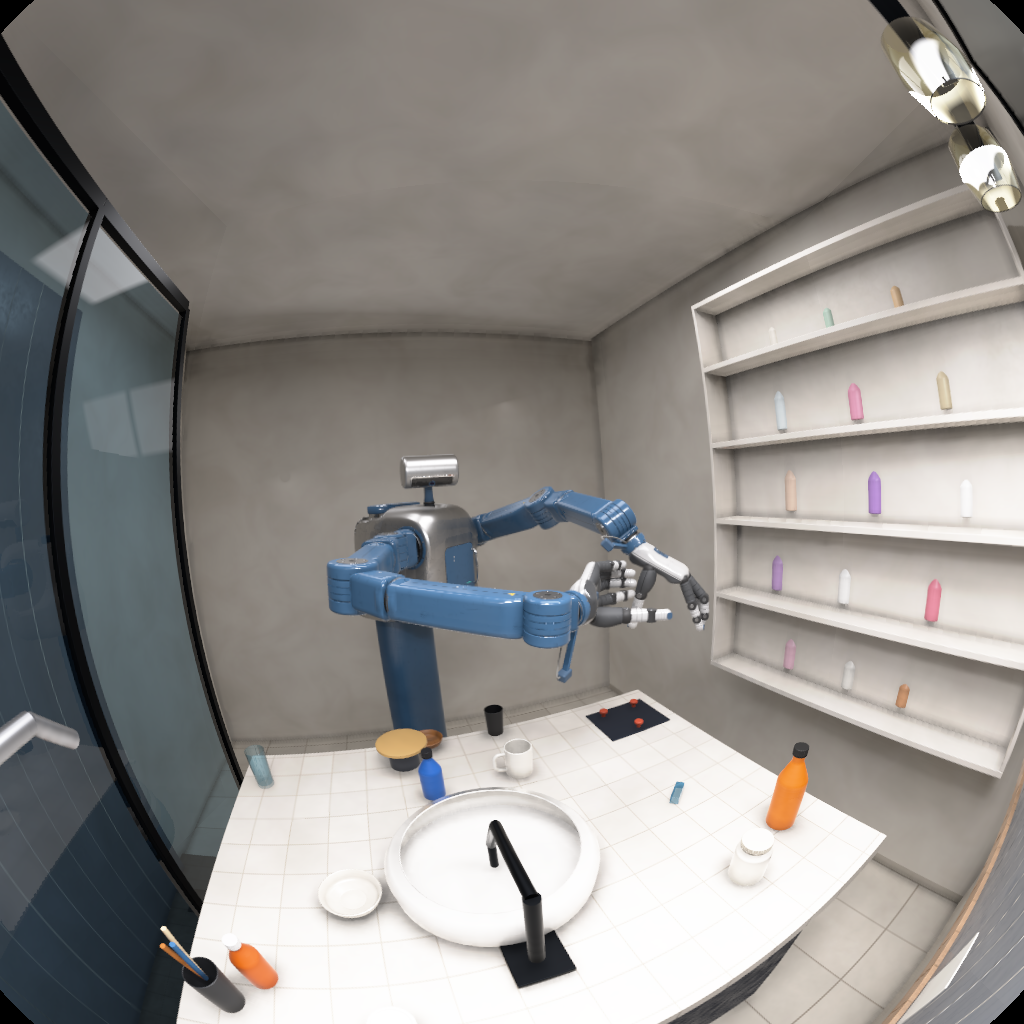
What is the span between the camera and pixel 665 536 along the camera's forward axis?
2477 mm

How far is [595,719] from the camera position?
49.11 inches

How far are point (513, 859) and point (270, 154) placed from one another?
6.115ft

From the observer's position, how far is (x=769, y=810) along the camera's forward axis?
63.7 centimetres

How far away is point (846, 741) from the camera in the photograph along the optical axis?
1.216 m

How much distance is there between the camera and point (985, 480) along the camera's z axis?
64.5cm

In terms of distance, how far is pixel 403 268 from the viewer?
181.4 cm

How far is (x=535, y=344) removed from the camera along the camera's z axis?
298.3 centimetres

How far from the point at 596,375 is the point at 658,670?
2.188 m

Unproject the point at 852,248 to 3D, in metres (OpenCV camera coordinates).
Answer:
(1.139, -0.881, 0.885)

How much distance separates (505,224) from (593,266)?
60.9 centimetres

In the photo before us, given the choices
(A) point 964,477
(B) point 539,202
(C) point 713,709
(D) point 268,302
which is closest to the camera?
(A) point 964,477

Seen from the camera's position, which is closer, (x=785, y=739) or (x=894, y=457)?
(x=894, y=457)

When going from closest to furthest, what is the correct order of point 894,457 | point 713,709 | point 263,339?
point 894,457 < point 713,709 < point 263,339

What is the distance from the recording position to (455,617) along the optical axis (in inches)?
27.11

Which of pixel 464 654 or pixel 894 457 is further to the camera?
pixel 464 654

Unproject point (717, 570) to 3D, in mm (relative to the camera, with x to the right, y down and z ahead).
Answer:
(889, 253, 1669)

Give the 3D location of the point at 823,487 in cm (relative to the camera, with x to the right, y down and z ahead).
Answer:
(114.0, -9.0, 125.3)

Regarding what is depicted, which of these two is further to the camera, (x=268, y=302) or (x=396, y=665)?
(x=268, y=302)

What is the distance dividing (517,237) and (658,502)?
5.654ft

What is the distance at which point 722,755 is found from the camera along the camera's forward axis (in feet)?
3.075

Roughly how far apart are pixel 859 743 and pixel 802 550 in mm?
909

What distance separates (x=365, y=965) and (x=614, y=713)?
1071 millimetres
